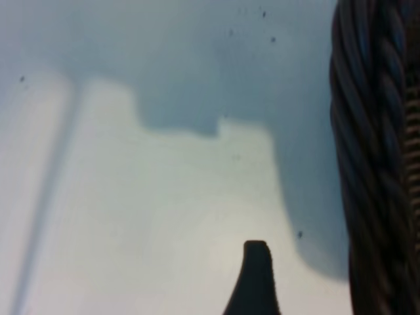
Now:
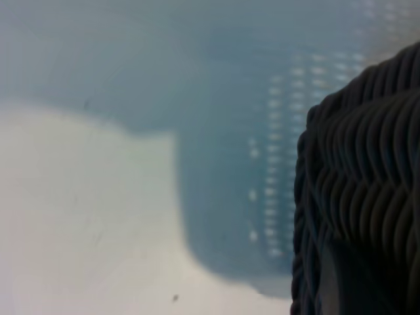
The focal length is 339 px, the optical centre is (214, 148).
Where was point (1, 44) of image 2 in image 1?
out of view
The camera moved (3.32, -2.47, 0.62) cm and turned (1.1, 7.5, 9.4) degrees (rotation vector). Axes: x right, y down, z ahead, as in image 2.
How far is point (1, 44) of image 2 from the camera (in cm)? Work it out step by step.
Same point in image 1: out of view, so can't triangulate
Depth by eye ~ 17.5 cm
